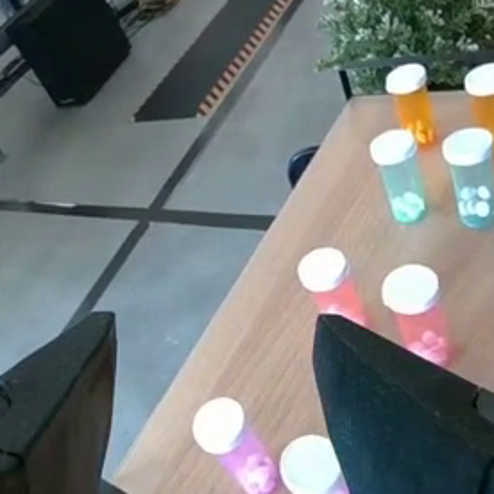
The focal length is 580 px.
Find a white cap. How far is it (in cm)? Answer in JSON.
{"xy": [410, 289], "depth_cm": 28.5}
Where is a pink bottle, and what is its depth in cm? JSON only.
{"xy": [228, 441], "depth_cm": 26.9}
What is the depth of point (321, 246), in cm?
41.8
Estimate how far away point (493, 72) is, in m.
0.371
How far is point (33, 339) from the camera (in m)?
2.155
